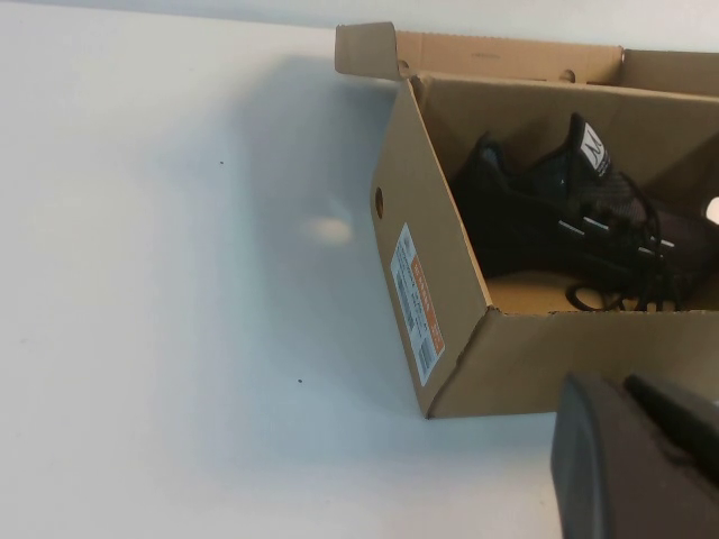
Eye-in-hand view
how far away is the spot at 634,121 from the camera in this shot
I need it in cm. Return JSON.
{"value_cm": 55.4}

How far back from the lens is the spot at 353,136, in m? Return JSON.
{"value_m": 0.628}

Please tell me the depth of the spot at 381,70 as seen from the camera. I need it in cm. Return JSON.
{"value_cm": 52.8}

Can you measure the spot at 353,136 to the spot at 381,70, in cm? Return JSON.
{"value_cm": 10.7}

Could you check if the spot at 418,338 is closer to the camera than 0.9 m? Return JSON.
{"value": true}

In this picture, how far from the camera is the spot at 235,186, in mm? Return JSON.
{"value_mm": 556}

